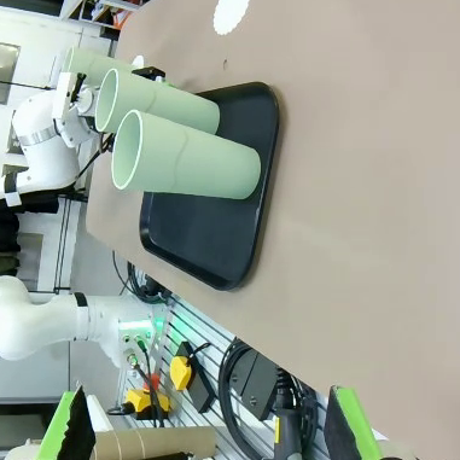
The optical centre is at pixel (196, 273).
Question: Camera-frame coordinates of the cup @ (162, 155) (x right, y down, z forward), in inches?
Answer: -1.4, -4.9, 17.0

